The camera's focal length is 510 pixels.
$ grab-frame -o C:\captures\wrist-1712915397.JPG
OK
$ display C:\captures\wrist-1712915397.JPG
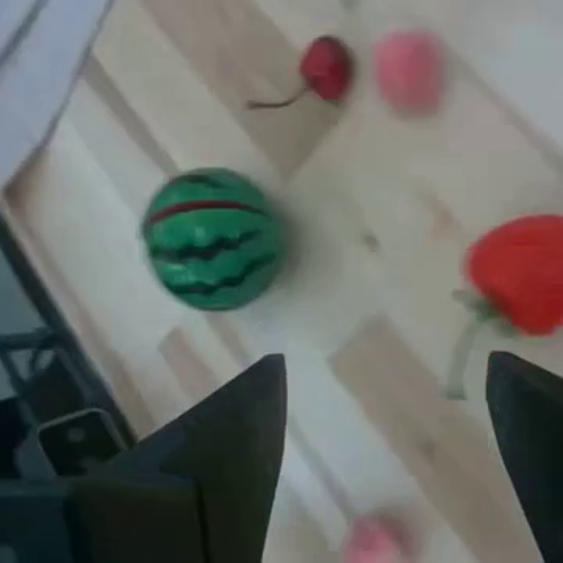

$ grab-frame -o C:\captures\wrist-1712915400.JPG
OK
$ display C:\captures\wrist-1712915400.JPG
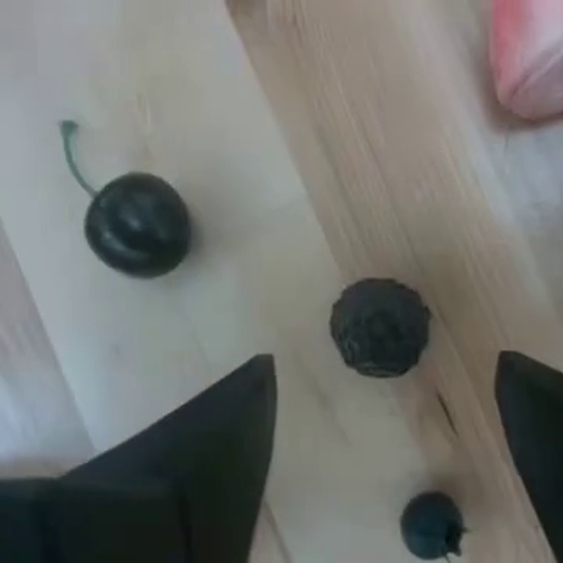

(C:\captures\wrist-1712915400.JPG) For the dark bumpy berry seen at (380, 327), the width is 2.3 cm.
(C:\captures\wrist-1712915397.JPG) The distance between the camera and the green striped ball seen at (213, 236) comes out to 19.6 cm.
